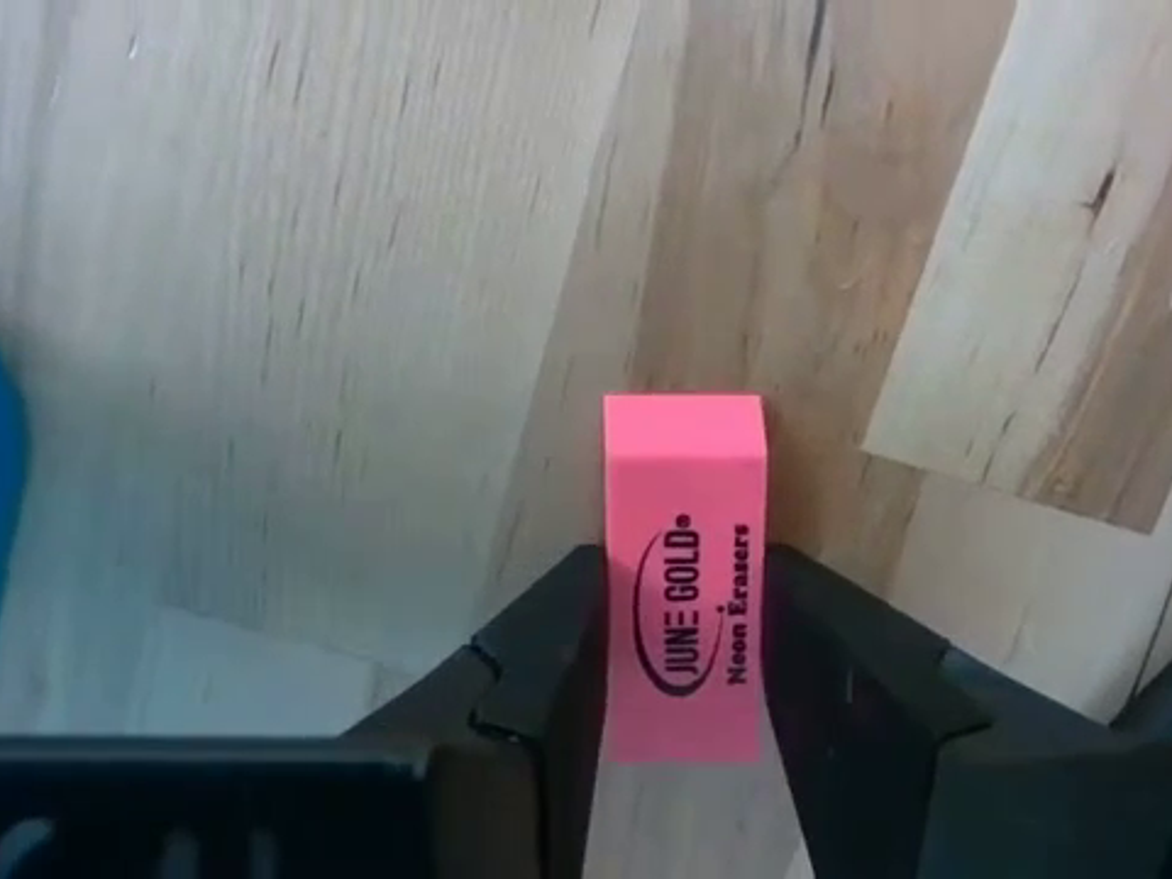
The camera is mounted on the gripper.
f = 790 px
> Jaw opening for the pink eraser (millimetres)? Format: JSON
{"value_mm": 19}
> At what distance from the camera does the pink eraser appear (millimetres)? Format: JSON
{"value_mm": 94}
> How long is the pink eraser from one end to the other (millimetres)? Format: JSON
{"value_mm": 48}
